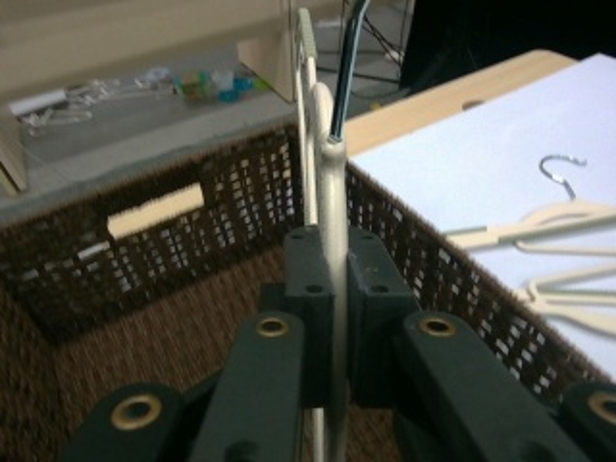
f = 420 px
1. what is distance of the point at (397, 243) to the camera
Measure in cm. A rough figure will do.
29 cm
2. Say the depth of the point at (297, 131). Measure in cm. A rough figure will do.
36 cm
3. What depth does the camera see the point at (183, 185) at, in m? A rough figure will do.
0.33 m
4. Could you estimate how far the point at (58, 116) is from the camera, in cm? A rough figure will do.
194 cm
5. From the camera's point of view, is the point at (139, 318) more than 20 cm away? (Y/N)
Y
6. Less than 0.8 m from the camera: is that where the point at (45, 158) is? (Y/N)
N
